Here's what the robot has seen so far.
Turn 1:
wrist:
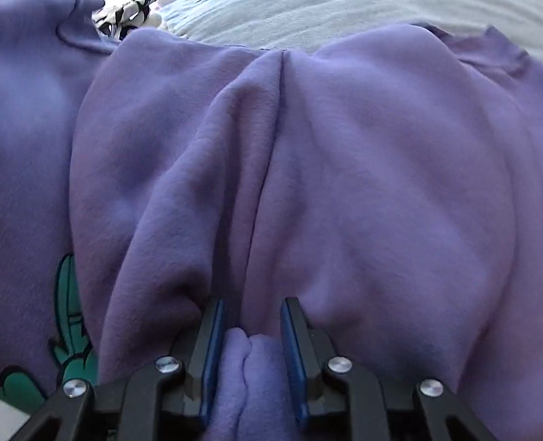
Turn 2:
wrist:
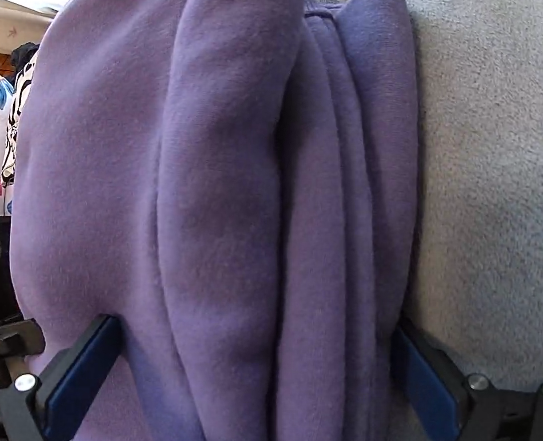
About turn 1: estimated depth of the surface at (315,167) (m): 0.123
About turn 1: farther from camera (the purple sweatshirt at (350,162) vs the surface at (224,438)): purple sweatshirt at (350,162)
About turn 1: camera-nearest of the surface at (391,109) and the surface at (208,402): surface at (208,402)
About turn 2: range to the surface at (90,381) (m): 0.073
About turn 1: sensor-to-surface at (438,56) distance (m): 0.128
